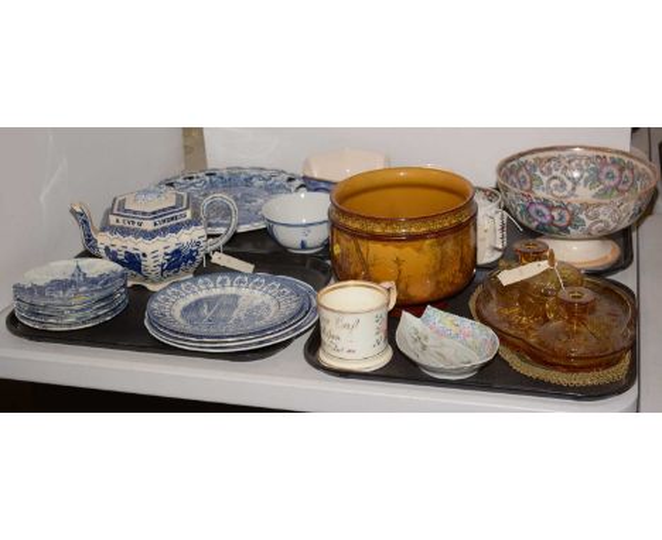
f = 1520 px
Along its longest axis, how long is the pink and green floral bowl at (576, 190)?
0.8 ft
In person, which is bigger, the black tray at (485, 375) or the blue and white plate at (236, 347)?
The black tray
